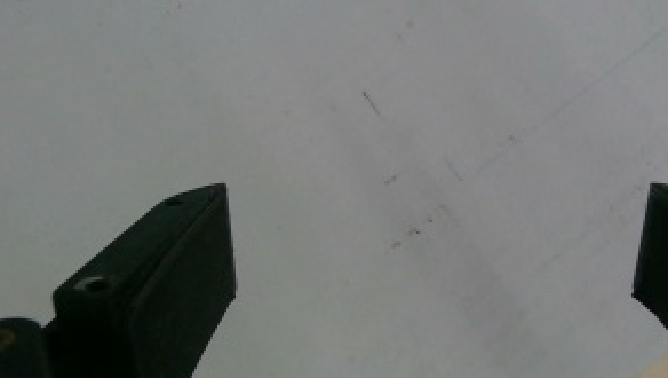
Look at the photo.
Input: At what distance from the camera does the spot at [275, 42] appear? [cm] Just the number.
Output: 25.6
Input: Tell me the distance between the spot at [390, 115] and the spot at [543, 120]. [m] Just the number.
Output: 0.075
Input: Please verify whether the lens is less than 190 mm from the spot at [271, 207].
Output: nope
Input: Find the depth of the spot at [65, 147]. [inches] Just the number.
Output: 10.5
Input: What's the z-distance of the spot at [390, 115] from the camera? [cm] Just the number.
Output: 24.4
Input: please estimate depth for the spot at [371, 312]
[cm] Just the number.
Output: 23.7
